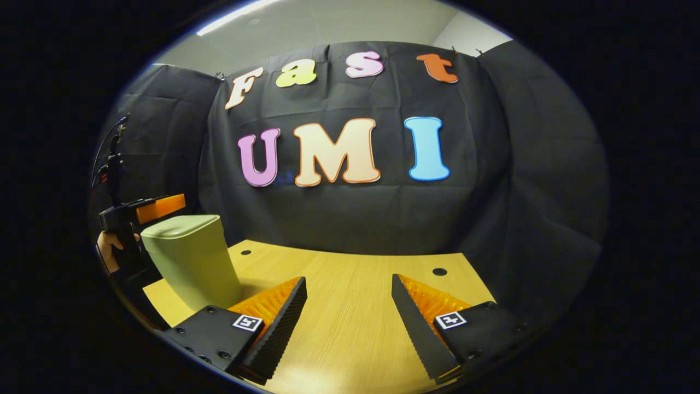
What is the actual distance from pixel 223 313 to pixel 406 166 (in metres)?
0.679

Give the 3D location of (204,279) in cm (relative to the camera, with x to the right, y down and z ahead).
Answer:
(-30.4, 16.1, 27.1)

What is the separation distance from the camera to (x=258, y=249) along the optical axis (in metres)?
0.797

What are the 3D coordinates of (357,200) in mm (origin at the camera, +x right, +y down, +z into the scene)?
(49, -65, 699)

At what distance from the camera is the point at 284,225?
2.679 ft

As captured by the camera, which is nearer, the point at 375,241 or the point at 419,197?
the point at 419,197

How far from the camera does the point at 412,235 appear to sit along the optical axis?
2.215 ft

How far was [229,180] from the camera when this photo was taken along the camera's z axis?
829mm

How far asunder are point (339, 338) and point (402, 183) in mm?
595

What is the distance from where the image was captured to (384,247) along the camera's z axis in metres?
0.720

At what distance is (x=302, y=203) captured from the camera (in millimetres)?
765

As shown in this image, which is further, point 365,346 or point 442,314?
point 365,346

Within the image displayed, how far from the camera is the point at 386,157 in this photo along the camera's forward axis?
632mm

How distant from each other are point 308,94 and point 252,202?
2.177ft

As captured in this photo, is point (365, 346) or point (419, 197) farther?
point (419, 197)

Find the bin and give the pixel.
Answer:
(188,260)

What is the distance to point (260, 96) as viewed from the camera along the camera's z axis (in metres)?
0.710

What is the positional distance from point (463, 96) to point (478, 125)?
0.174m
